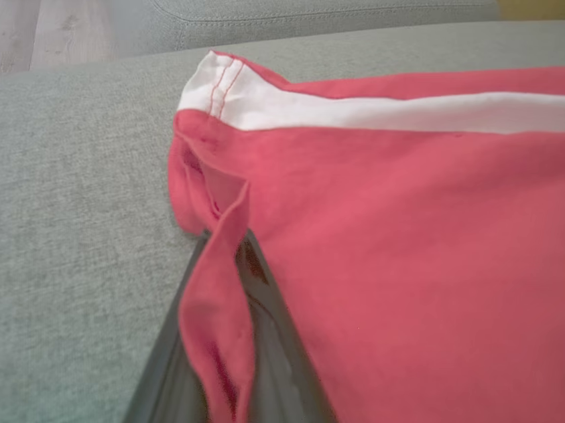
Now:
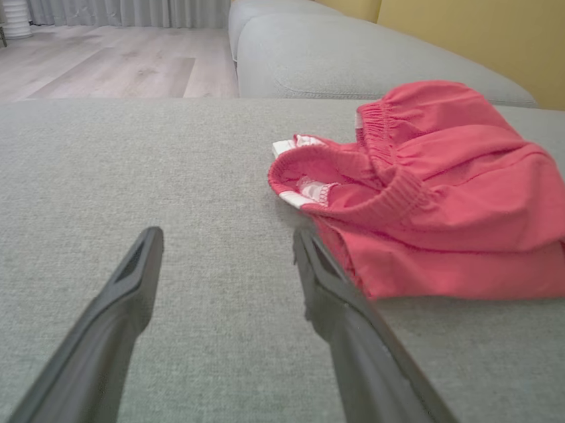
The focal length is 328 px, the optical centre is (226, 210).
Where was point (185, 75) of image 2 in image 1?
out of view
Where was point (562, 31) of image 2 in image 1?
out of view
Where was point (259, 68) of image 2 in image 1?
out of view
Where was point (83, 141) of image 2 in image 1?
out of view
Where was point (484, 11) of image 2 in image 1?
out of view
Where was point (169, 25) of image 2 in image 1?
out of view
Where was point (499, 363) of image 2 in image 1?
out of view
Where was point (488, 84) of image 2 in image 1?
out of view
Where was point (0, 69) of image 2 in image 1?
out of view
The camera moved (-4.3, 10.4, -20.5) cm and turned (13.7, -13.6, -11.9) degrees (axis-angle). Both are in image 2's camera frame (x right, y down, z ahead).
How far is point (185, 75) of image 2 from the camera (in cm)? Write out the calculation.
In image 1: out of view, so can't triangulate
Depth by eye ≈ 184.8 cm
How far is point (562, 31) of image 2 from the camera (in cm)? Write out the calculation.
In image 1: out of view, so can't triangulate
Depth by eye ≈ 60.9 cm
